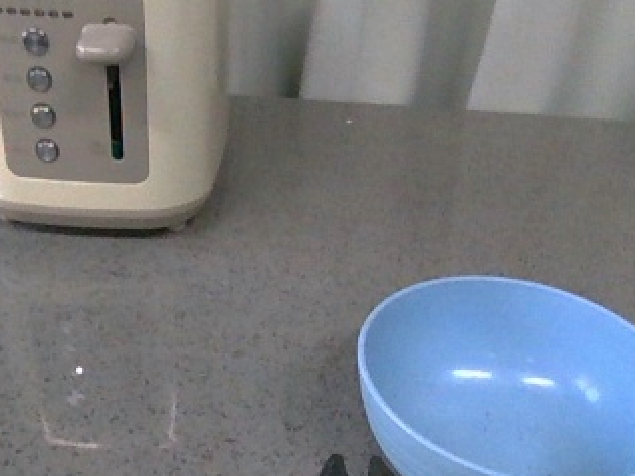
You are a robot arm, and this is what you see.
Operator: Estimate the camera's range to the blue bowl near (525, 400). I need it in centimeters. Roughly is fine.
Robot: 37 cm
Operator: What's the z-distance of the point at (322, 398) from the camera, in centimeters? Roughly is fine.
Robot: 38 cm
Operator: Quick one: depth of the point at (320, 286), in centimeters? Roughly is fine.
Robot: 47 cm
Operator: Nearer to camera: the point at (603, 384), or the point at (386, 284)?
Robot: the point at (603, 384)
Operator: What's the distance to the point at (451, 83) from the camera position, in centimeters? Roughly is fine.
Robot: 76 cm
